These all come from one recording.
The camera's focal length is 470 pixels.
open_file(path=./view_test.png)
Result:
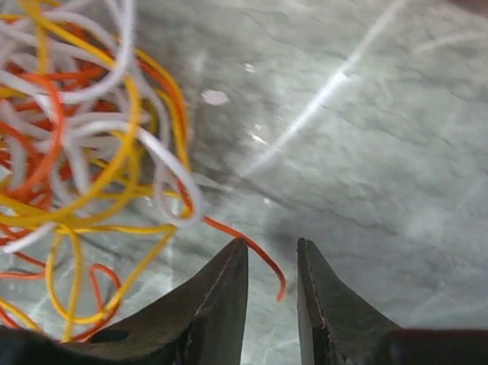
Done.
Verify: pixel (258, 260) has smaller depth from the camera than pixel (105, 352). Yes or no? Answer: no
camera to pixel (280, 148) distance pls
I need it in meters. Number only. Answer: 0.154
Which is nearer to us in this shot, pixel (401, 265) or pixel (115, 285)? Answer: pixel (401, 265)
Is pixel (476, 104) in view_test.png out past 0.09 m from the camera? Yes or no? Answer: yes
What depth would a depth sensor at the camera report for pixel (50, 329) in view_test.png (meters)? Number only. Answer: 0.211
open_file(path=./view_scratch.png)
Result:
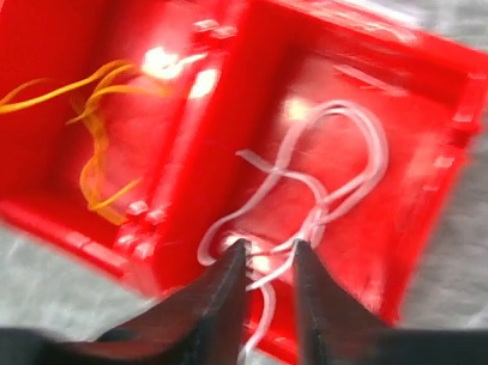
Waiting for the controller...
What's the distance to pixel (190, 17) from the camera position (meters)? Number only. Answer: 0.293
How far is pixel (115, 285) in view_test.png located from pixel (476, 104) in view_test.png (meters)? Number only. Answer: 0.147
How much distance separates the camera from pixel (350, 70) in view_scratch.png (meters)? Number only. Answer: 0.266
